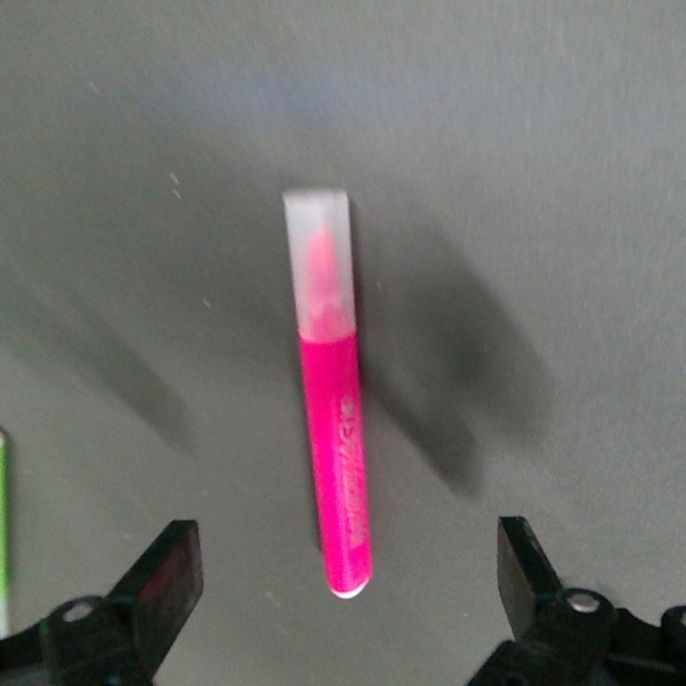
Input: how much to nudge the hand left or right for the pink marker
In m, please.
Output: Left: 0.006 m.
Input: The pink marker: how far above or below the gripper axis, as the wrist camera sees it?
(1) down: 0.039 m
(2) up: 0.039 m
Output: 2
